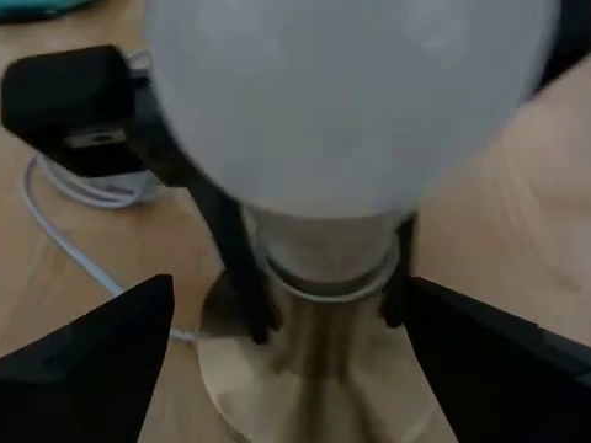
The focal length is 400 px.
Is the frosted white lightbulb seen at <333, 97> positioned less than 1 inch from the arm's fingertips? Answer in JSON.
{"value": false}
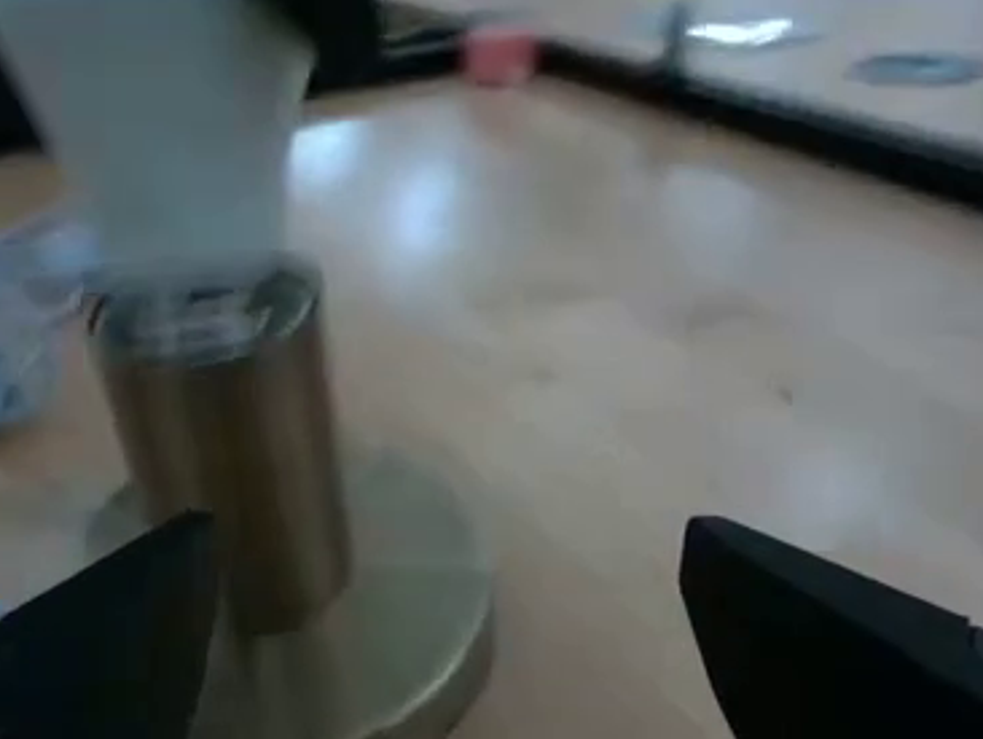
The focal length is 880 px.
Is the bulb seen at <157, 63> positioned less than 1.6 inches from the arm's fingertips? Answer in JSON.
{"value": false}
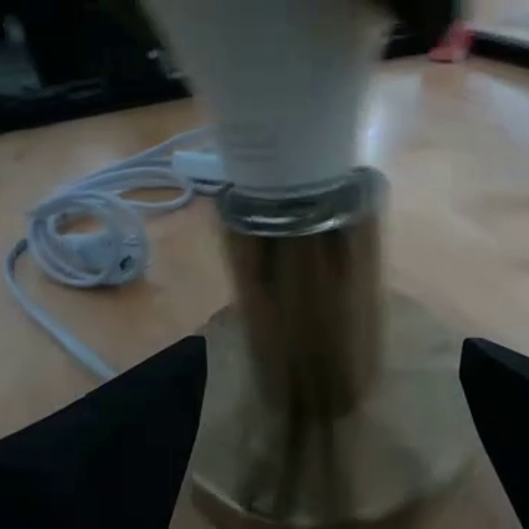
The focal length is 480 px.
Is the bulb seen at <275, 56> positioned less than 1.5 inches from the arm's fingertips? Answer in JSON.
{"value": false}
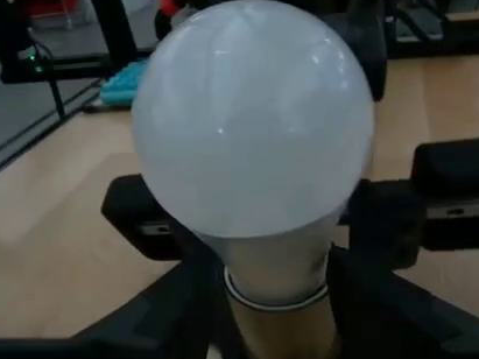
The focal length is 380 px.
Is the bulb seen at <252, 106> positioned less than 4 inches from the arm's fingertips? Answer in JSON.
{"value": true}
